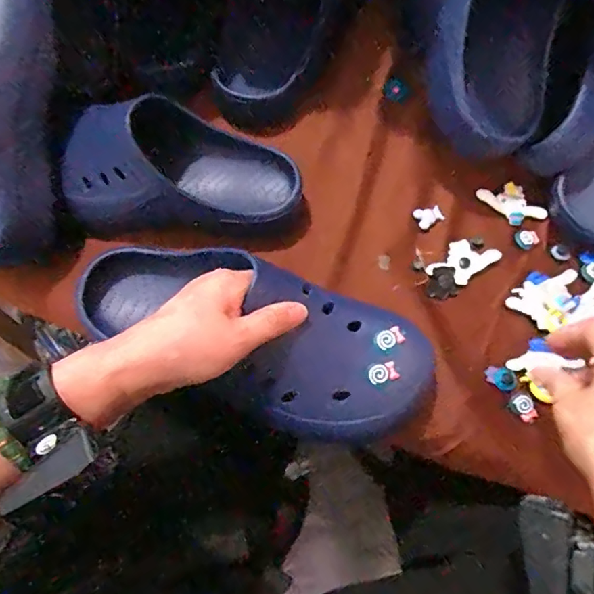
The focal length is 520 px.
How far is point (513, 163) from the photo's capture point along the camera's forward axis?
1.561 ft

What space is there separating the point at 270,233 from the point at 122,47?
19.7 cm

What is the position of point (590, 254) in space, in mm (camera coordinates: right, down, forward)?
(266, -38, 468)

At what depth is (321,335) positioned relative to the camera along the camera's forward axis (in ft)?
1.257

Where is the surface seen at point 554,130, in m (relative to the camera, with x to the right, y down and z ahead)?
(0.227, -0.147, 0.456)

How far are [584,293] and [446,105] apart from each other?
209mm

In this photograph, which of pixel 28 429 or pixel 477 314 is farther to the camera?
pixel 477 314

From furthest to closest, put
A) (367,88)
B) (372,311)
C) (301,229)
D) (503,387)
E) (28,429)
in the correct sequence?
(367,88)
(301,229)
(503,387)
(372,311)
(28,429)

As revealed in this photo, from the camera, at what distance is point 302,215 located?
461 mm

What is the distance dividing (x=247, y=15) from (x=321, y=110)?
0.360 feet

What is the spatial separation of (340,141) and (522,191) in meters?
0.188

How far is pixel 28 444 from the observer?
0.307 metres

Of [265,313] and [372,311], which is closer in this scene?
[265,313]

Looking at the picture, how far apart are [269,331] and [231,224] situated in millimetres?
129

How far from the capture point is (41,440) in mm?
307

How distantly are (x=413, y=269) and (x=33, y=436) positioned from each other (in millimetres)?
324

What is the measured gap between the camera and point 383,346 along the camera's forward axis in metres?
0.383

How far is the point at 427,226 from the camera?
47.7cm

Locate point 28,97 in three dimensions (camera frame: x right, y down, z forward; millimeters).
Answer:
(-216, -161, 415)

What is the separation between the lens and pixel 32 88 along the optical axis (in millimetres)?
410

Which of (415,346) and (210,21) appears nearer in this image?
(415,346)

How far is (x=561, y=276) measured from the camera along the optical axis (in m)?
0.454

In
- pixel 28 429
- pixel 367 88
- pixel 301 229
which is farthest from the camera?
pixel 367 88
